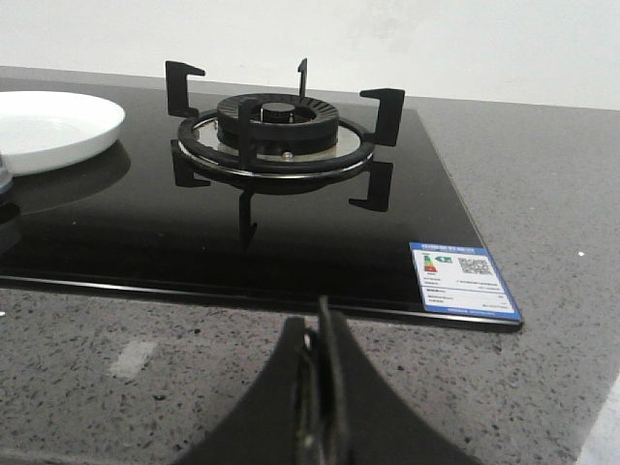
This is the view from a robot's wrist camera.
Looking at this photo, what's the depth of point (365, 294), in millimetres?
242 mm

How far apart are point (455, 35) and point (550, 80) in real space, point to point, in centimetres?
15.1 cm

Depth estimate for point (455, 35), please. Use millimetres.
648 mm

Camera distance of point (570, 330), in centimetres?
23.5 cm

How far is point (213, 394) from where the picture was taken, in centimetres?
18.7 cm

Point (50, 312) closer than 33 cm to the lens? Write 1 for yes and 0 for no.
1

